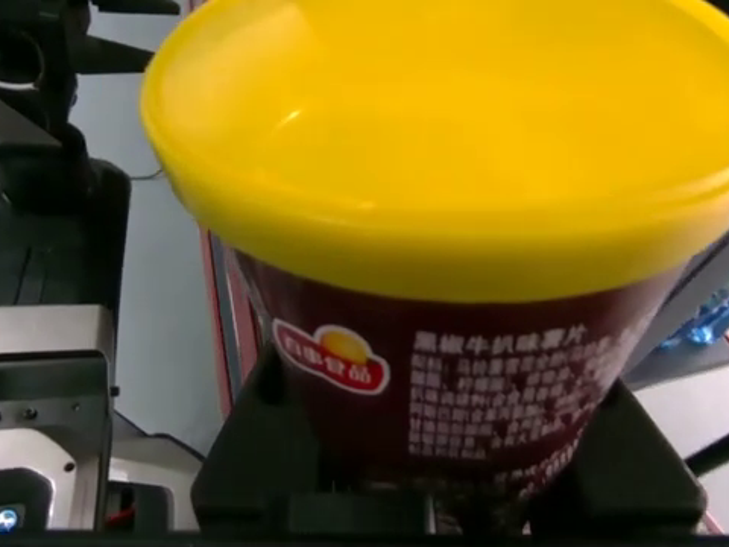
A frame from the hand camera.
**I need to know: is the surface at (73, 154) over 9 inches from the camera? Reply YES or NO.**
YES

**Which would the camera see as farther away: the surface at (126, 353) or the surface at (34, 128)? Use a full sentence.**
Comparing the surface at (34, 128) and the surface at (126, 353), the more distant object is the surface at (126, 353).

**Tell me how far into the scene the surface at (76, 172) sits, measured from the camera. Use a full sentence.**
The z-distance from the camera to the surface at (76, 172) is 17.9 inches.

**Determine whether the surface at (12, 146) is positioned at a distance of less than 40 inches from the camera. Reply YES or NO.**
YES

**I want to know how far the surface at (59, 85) is from the surface at (76, 172). Use a full sentence.**
The 3D distance between the surface at (59, 85) and the surface at (76, 172) comes to 3.4 inches.

